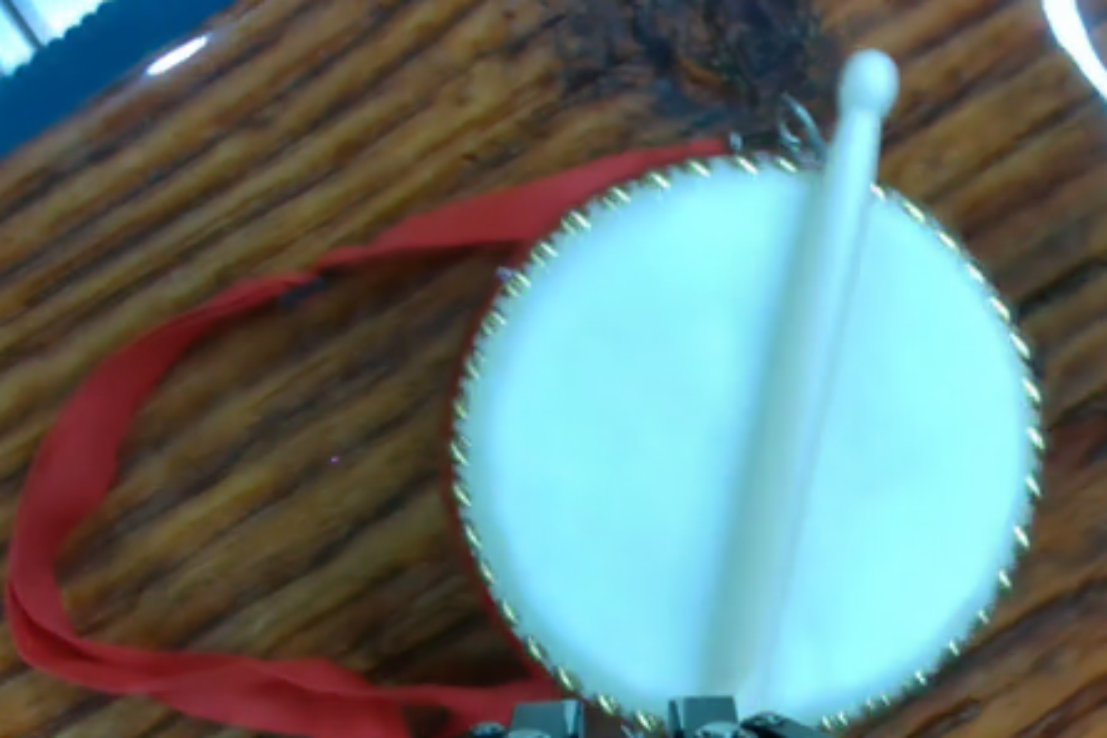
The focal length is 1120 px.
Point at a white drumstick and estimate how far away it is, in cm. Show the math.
Pixel: (779, 462)
Opposite edges: (768, 366), (828, 380)
Apparent size = √((828 − 768)² + (380 − 366)²) = 62 px
True size ≈ 1.7 cm
Depth = focal length × true size ÷ apparent size = 1120 × 1.7 ÷ 62 = 30.7 cm
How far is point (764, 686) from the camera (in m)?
0.306
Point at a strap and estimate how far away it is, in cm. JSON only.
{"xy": [302, 699], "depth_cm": 39.9}
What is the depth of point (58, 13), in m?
0.410
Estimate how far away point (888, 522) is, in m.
0.307
